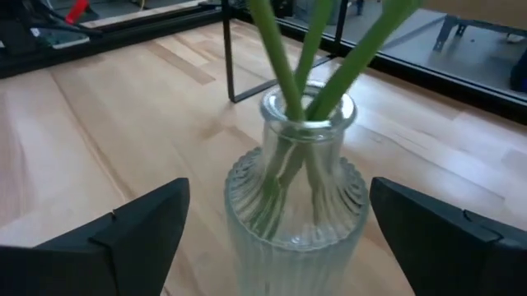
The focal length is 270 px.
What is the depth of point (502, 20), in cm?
11.4
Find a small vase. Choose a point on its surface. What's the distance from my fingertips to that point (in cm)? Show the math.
Where the fingertips would meet: pixel (288, 191), depth ≈ 10.9 cm
Small vase: pixel (297, 201), depth ≈ 9.0 cm
Forward = object depth - fingertip depth = 9.0 - 10.9 = -1.9 cm
Right of the fingertips ≈ 0.1 cm
Down from the fingertips ≈ 0.0 cm
Straight-line distance = sqrt(forward^2 + right^2 + down^2) = sqrt((-1.9)^2 + 0.1^2 + 0.0^2) = 1.9 cm
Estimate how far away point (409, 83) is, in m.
0.35
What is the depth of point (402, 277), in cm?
16.4
